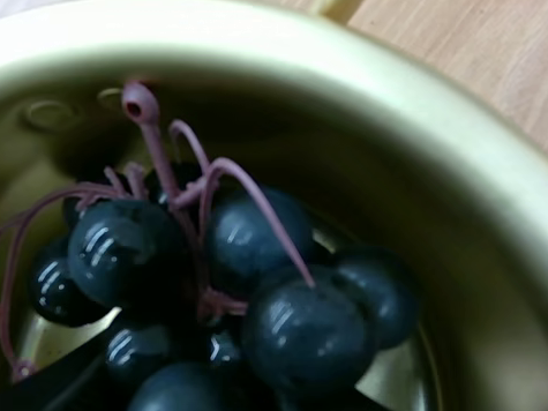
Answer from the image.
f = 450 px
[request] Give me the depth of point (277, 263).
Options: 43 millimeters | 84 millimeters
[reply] 84 millimeters
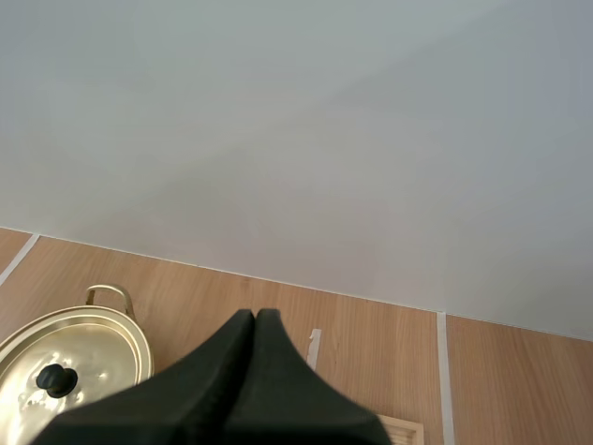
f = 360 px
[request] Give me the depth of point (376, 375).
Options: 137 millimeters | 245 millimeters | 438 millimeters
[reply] 438 millimeters
